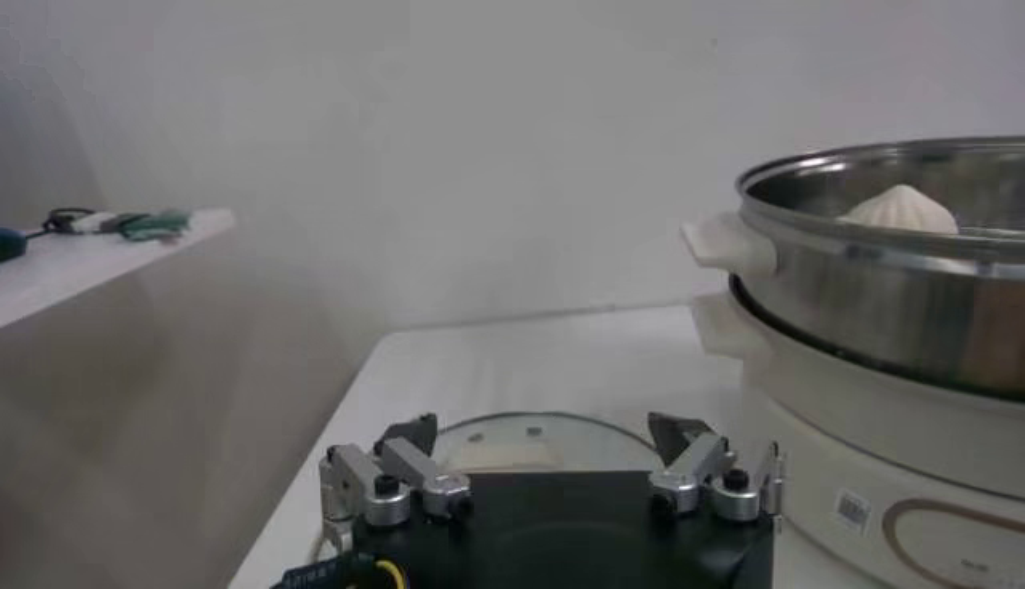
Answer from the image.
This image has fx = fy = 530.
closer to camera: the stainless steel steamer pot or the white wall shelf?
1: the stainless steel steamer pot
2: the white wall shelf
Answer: 1
